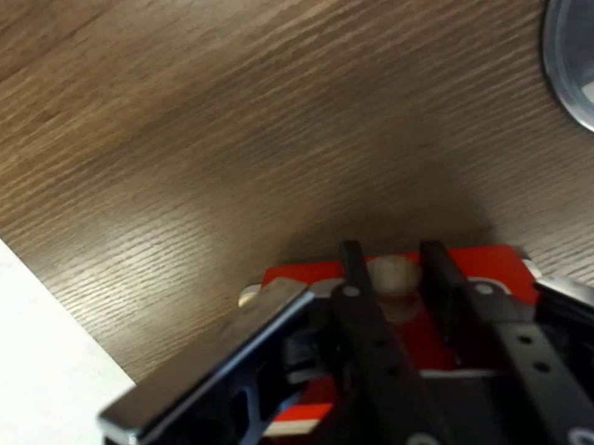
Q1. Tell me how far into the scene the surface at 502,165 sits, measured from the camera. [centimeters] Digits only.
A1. 19.1

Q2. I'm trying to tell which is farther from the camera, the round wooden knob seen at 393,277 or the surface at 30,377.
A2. surface at 30,377

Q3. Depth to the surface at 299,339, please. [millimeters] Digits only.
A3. 122

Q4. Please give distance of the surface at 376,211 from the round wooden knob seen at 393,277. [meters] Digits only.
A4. 0.047

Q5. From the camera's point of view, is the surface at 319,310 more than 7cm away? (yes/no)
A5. Yes.

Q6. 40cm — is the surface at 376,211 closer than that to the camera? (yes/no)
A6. Yes.

